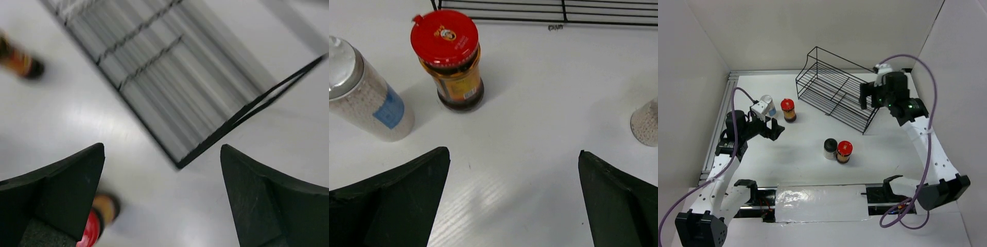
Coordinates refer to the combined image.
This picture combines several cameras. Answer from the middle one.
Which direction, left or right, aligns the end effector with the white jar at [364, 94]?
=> For the white jar at [364, 94], it's left.
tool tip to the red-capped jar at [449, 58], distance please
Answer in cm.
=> 13.1 cm.
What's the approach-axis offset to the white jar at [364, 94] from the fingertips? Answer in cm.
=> Something like 8.2 cm.
